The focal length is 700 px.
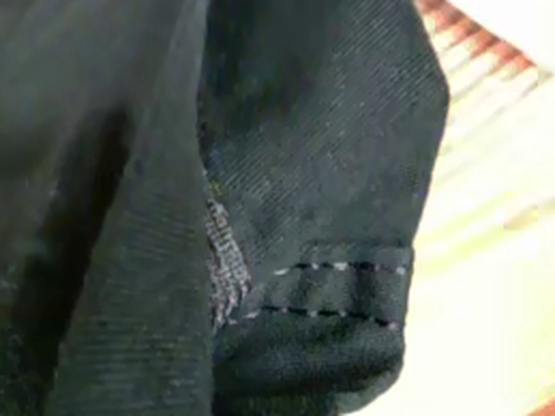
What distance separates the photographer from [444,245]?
292mm

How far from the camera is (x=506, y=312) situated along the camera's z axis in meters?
0.301

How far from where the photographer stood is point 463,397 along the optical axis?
0.312 meters

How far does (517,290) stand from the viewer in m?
0.298

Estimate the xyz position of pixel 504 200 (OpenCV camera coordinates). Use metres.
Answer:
(0.083, -0.004, 0.287)

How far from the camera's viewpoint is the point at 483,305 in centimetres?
30.0

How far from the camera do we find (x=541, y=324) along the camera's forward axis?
0.303 metres

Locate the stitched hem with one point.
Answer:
[337, 290]

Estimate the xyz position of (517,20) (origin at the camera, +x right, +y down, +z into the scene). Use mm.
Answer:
(81, -65, 260)

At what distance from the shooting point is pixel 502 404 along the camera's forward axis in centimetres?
31.3

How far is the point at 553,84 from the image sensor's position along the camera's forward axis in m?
0.274
